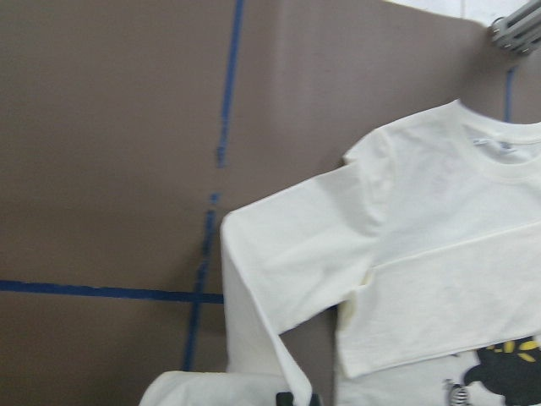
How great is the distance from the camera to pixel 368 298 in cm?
46.5

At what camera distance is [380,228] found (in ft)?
1.58

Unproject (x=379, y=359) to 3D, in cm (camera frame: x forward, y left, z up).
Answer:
(45.8, -12.7, -18.0)

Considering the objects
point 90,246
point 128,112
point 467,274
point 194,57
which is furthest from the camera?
point 467,274

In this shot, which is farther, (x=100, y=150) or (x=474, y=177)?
(x=474, y=177)

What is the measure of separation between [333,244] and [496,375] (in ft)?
0.90

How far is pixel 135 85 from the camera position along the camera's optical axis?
43.1 centimetres

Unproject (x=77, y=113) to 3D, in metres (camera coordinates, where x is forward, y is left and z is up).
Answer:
(0.411, 0.202, 0.096)

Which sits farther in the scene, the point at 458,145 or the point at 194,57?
the point at 458,145

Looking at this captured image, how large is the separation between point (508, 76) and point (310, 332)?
1.514 feet

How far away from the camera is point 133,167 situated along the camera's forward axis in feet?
1.37

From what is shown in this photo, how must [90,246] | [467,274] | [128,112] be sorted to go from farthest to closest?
[467,274], [128,112], [90,246]

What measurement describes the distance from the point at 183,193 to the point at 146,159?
0.175ft

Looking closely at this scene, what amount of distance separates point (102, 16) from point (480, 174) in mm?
507

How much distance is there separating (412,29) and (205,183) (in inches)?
14.01

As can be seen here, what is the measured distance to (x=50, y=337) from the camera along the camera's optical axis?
37.7cm

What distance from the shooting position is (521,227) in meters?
0.54

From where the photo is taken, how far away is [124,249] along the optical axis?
0.40m

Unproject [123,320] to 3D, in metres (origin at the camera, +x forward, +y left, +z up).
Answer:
(0.395, 0.148, -0.116)

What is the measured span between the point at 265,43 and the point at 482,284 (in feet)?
1.35

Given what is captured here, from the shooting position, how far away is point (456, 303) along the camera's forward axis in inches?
19.38

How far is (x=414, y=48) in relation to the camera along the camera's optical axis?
531 millimetres

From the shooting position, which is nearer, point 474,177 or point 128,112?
point 128,112
